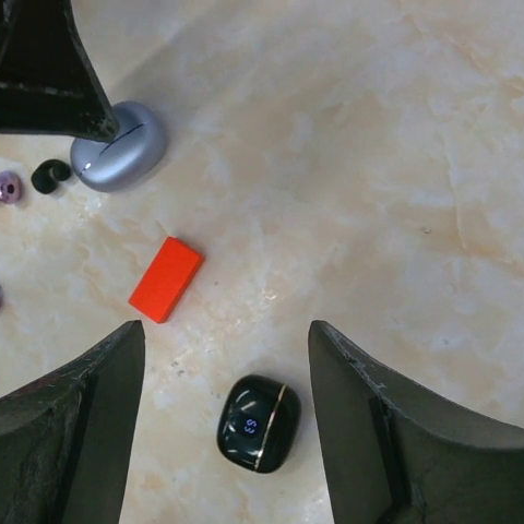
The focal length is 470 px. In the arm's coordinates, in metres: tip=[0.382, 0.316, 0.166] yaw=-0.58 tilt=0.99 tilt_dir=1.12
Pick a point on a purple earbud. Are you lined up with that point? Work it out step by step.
Purple earbud: pixel (2, 191)
Going straight down, the gripper lands at: (275, 323)
Offset right in the image ≈ -0.187 m
Offset up in the image ≈ 0.089 m
Image right, in the arm's axes = (cos(yaw), sin(yaw)) = (cos(-0.58), sin(-0.58)) = (0.836, -0.548)
Image up, in the arm's axes = (-sin(yaw), cos(yaw)) = (0.548, 0.836)
Move = offset right * image right + offset up * image up = -0.187 * (0.836, -0.548) + 0.089 * (0.548, 0.836) = (-0.108, 0.177) m
New position = tip + move = (0.382, 0.316) + (-0.108, 0.177) = (0.274, 0.493) m
Distance to move = sqrt((-0.108)^2 + 0.177^2) = 0.207 m
Lined up (within 0.02 m)? 0.207 >= 0.02, so no
